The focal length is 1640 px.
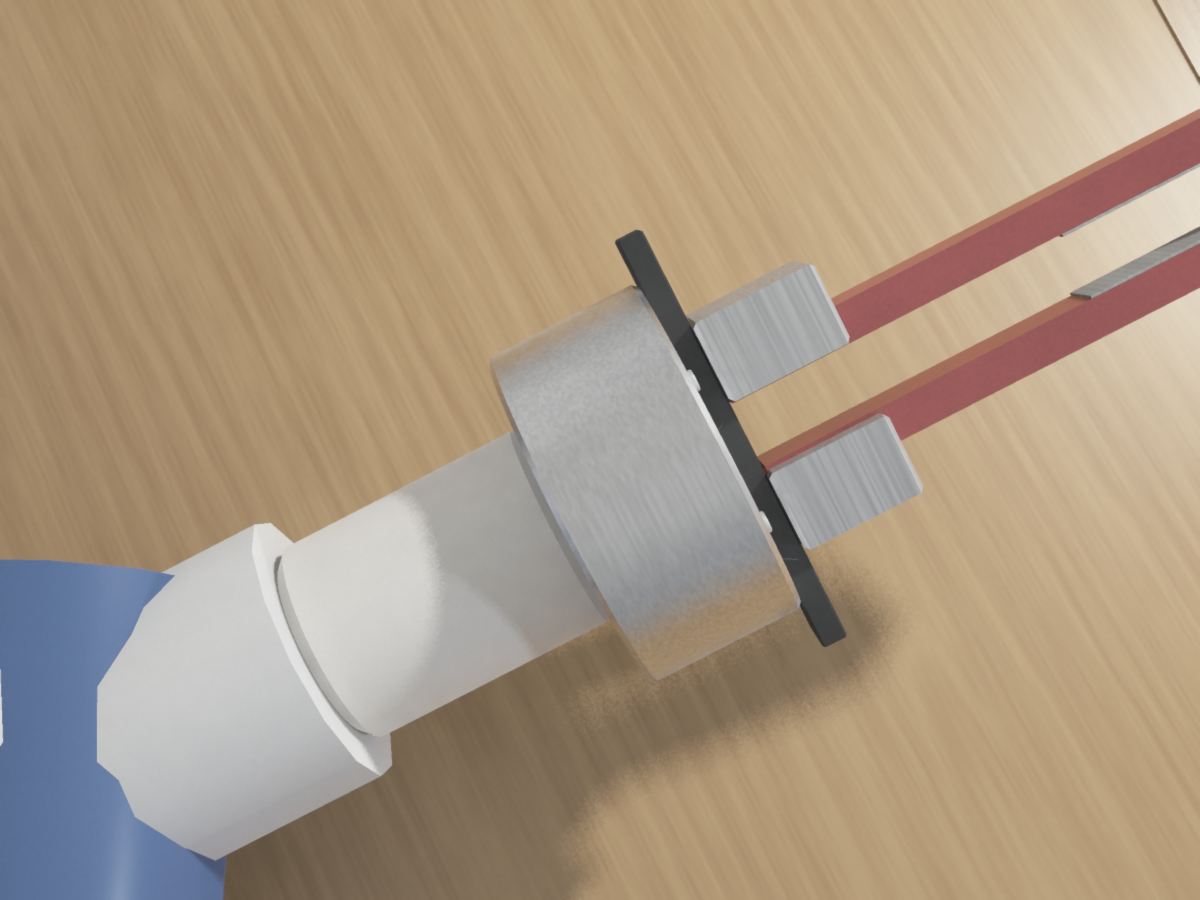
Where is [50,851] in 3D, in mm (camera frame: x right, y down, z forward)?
(-110, 80, 327)

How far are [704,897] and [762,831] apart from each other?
0.074ft

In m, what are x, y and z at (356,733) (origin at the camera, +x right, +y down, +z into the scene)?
(-0.053, 0.061, 0.355)

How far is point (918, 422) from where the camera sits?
0.35 metres

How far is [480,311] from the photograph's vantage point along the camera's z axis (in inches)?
18.39

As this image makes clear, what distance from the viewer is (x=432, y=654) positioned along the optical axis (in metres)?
0.34

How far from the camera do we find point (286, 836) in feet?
1.41

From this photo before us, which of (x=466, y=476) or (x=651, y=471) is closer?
(x=651, y=471)

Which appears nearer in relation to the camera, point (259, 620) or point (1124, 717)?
point (259, 620)

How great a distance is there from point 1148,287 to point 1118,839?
6.15 inches

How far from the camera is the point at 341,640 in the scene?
0.34 meters

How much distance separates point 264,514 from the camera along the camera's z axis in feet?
1.48

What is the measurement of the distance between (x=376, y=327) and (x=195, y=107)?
8.9 centimetres

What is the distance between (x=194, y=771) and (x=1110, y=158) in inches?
9.20

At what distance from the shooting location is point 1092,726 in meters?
0.43

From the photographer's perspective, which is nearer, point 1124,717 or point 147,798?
point 147,798

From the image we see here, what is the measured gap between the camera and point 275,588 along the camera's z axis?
350mm

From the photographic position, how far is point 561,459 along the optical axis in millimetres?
325

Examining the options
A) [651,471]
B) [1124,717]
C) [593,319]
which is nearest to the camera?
[651,471]

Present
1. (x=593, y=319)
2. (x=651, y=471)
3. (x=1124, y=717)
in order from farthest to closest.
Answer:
(x=1124, y=717) > (x=593, y=319) > (x=651, y=471)

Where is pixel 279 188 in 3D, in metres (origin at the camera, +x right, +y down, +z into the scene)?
(-0.093, -0.076, 0.478)

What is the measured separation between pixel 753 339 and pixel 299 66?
208 millimetres

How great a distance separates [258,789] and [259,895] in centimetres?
9.6
